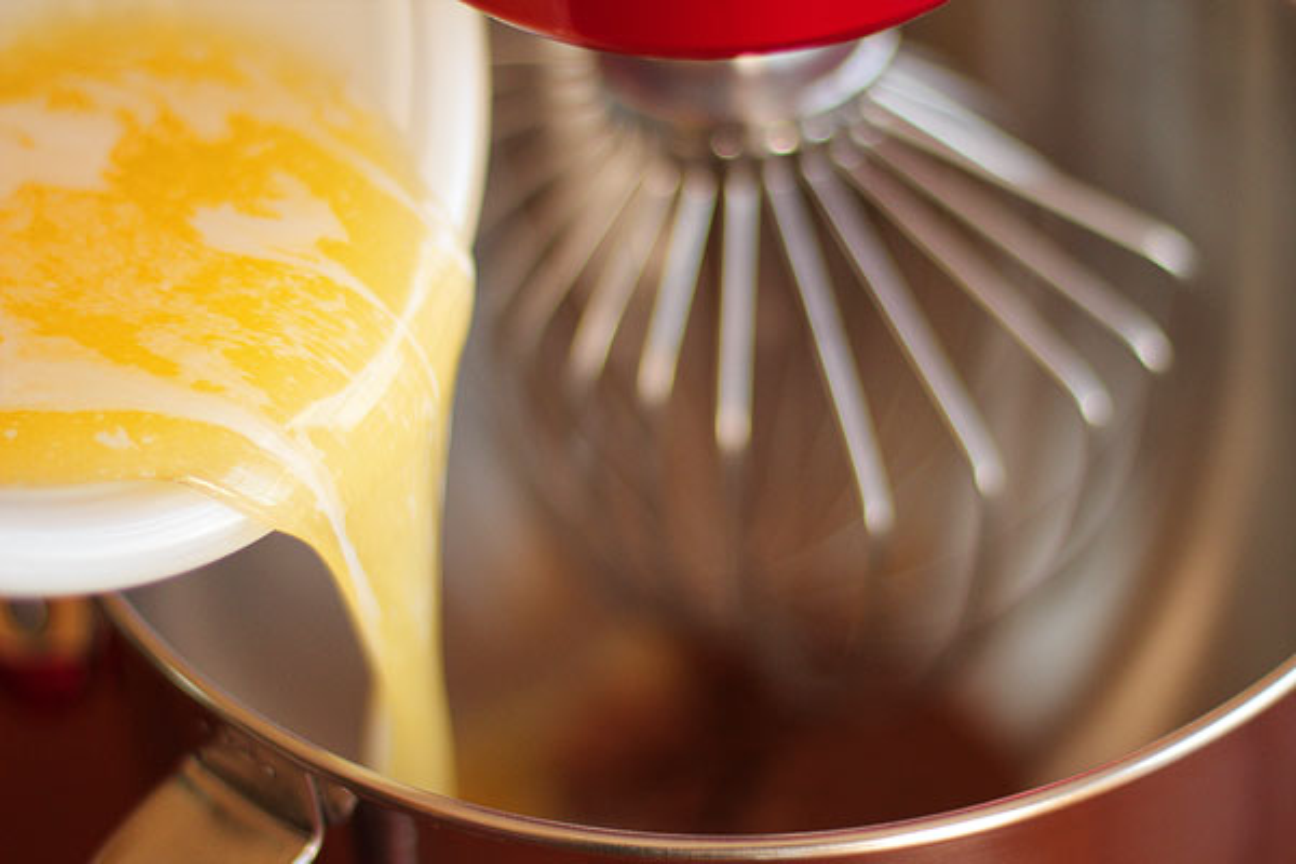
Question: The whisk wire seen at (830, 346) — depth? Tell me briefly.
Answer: Looking through the camera, the whisk wire seen at (830, 346) is about 14.7 in away.

